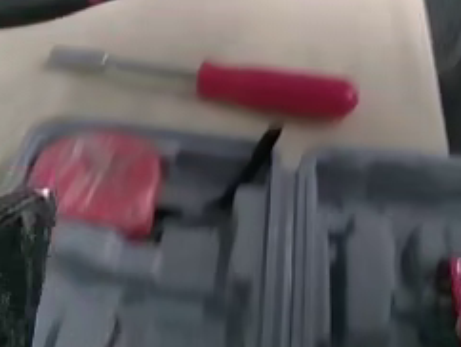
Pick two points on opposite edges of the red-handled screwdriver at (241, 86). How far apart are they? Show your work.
Physical size: about 16.8 cm
Edge pixels: (48, 63), (356, 101)
Size in pixels = sqrt((356 - 48)^2 + (101 - 63)^2) = 310 px
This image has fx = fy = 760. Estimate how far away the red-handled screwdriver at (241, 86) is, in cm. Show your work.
Distance from the camera = focal length * physical size / size in pixels = 760 * 16.8 / 310 = 41.2 cm
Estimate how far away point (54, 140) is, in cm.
35.0
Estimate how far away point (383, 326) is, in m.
0.281
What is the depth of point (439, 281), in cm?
29.7
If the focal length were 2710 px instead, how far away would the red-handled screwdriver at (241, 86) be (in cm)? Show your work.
Distance from the camera = focal length * physical size / size in pixels = 2710 * 16.8 / 310 = 146.9 cm
